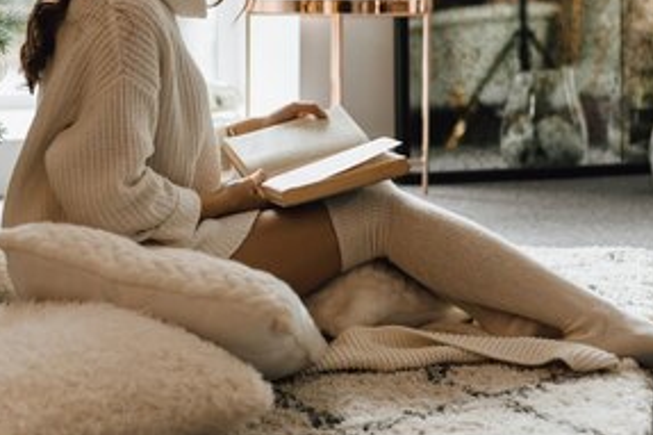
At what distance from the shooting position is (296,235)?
245 cm

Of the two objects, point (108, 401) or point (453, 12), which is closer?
point (108, 401)

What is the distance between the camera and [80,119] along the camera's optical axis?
2.27 meters

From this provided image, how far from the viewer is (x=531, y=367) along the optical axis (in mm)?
2376

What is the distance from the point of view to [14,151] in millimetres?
4076

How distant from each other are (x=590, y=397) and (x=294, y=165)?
61cm

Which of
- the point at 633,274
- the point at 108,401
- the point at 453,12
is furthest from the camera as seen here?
the point at 453,12

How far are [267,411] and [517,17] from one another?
237 centimetres

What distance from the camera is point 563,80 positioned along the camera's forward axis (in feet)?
13.9

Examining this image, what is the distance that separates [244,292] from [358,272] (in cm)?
43

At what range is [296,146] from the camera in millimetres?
2608

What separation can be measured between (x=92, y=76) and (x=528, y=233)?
1.51 m

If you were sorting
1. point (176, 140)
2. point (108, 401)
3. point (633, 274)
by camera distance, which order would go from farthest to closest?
point (633, 274) → point (176, 140) → point (108, 401)

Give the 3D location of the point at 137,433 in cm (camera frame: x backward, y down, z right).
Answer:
(-189, 24, -21)

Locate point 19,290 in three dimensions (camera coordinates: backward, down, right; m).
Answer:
(-2.20, 0.10, -0.40)

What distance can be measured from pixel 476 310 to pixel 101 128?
64 centimetres

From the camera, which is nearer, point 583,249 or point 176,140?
point 176,140

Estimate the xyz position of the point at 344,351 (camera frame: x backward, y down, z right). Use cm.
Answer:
(-238, 19, 2)

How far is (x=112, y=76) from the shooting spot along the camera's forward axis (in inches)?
88.6

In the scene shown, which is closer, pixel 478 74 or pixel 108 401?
pixel 108 401

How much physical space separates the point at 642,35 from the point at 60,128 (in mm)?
2325

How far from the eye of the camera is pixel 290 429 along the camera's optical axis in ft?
6.77

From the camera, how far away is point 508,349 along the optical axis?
240 cm
